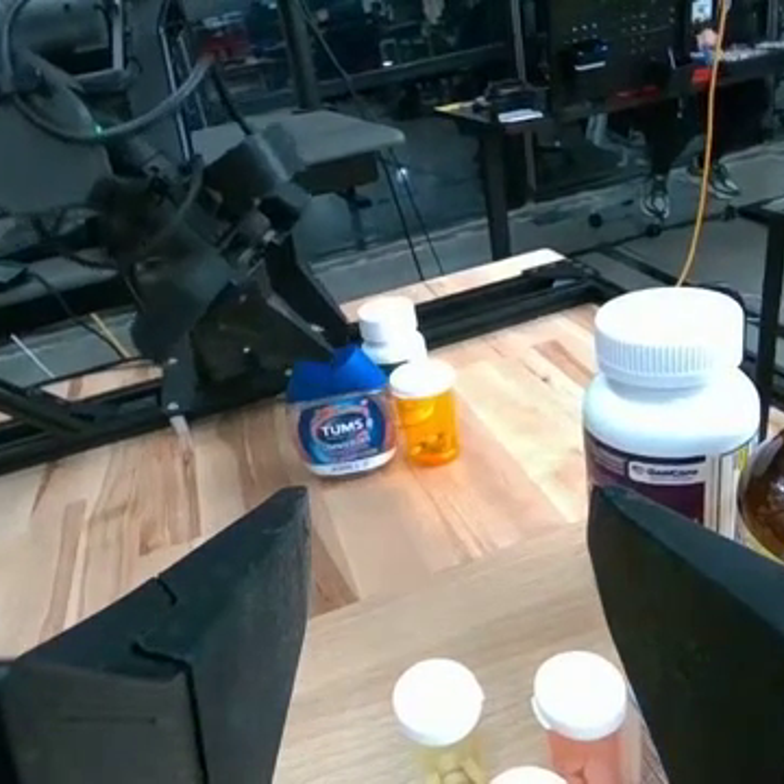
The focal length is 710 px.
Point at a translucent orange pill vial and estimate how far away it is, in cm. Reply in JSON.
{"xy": [421, 380], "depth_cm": 48.2}
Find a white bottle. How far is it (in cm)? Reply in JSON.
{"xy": [669, 395], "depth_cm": 24.3}
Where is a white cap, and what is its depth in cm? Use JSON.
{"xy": [669, 329], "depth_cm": 24.2}
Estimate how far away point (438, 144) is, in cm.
349.0
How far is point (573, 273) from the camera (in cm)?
72.6
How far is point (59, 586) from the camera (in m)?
0.448
